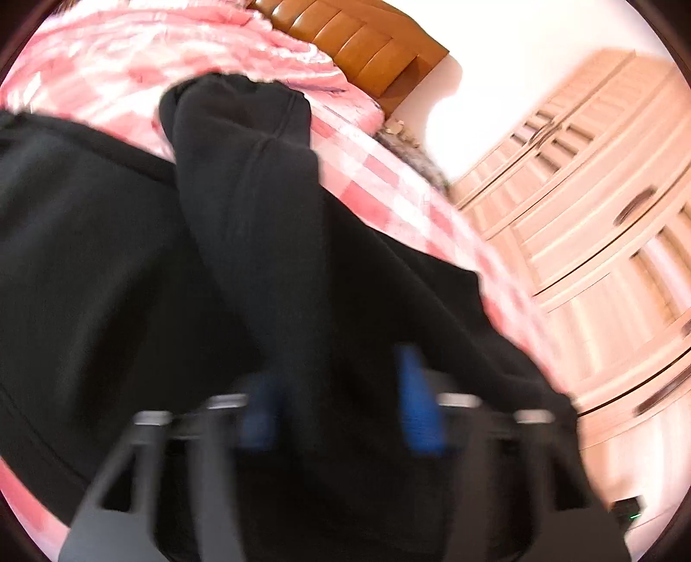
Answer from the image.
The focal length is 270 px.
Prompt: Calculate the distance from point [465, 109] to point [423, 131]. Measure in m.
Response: 0.321

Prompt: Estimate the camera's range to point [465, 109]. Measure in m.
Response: 1.236

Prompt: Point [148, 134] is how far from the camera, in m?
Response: 0.162

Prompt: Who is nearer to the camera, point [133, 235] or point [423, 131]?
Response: point [133, 235]

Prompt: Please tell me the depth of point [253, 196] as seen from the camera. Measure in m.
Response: 0.115

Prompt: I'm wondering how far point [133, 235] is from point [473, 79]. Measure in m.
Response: 1.769

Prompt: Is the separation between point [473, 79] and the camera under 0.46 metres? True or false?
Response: false

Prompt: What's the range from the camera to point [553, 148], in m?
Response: 0.815

